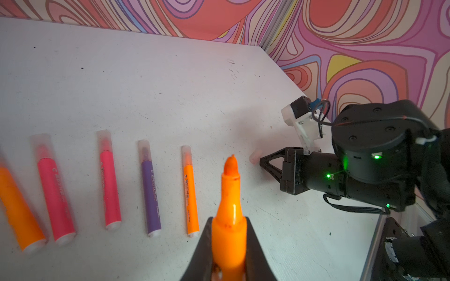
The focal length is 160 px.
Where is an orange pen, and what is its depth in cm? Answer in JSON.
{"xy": [228, 227], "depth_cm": 6.5}
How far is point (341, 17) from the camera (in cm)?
55.9
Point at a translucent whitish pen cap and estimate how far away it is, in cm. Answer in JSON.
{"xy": [103, 135], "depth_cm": 24.4}
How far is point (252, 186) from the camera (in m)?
0.302
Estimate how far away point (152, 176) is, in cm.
23.1
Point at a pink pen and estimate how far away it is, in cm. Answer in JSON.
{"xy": [113, 218], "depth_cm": 18.6}
